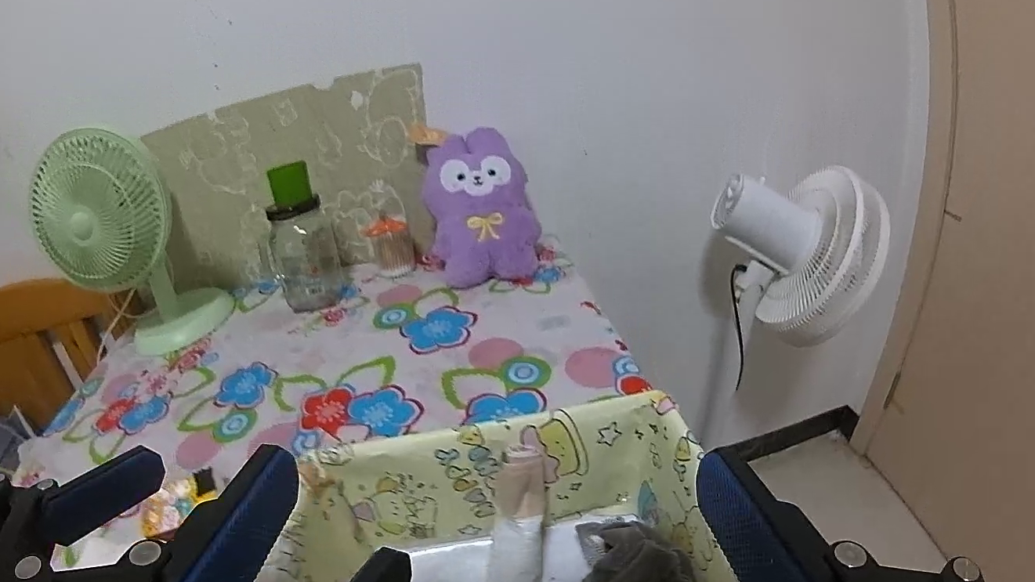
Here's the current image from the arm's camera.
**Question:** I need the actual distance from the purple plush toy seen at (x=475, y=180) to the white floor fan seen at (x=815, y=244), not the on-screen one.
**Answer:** 48.4 centimetres

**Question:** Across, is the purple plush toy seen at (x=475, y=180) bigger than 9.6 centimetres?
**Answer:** yes

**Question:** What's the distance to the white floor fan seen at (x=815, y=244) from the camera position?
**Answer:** 57.4 centimetres

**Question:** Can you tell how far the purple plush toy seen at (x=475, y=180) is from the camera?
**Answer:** 59.0 centimetres

